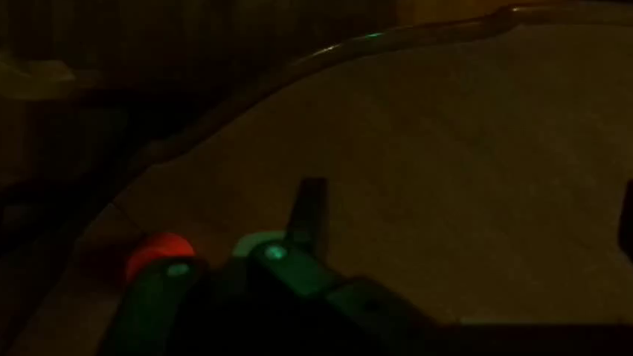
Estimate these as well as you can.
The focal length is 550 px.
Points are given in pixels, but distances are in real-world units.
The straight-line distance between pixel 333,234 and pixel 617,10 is 12 in.
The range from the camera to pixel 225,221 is 20 in.
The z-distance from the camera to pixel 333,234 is 20 in.
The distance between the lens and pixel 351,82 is 19 in.
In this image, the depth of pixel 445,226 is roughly 19 in.
